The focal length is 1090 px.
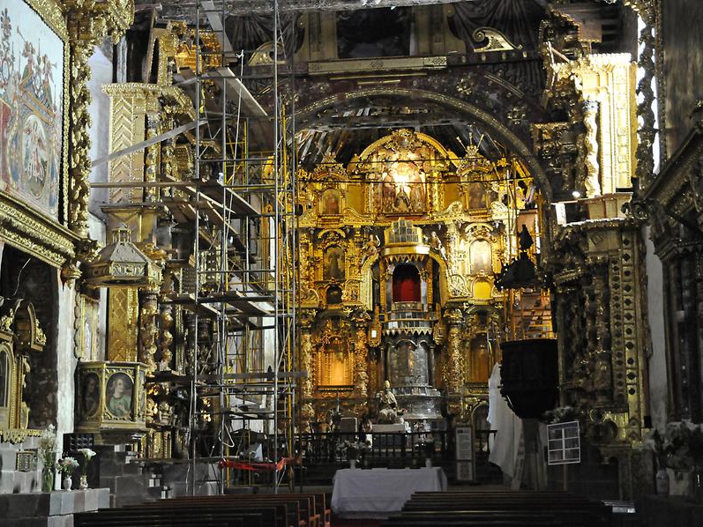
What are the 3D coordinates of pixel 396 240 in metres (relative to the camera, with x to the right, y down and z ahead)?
(1.35, -0.70, 32.60)

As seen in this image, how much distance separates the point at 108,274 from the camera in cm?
1514

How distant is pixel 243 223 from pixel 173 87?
7.46 meters

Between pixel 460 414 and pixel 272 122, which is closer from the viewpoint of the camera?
pixel 272 122

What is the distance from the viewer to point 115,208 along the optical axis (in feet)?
58.2

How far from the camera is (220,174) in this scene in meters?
18.0

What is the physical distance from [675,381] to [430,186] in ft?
72.7

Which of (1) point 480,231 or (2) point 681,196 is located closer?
(2) point 681,196

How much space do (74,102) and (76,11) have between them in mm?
1276

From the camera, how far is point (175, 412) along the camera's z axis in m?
19.9

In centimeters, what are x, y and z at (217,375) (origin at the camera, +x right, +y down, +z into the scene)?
(-226, 190, 1836)

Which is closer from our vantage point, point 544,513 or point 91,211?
point 544,513

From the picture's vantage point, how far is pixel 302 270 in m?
33.1

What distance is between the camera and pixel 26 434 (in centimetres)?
1357

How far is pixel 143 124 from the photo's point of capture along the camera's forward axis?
1832 centimetres

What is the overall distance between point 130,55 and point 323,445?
12.3 metres

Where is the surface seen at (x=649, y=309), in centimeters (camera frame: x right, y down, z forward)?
(436, 68, 1595)

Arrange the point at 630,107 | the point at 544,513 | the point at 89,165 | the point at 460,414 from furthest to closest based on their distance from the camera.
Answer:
the point at 460,414 → the point at 630,107 → the point at 89,165 → the point at 544,513

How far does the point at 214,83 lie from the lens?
21435mm

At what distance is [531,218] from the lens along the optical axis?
28361 millimetres

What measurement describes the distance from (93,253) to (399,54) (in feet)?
31.1

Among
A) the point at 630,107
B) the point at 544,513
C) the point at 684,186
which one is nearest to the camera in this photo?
the point at 544,513

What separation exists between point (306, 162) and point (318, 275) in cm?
359
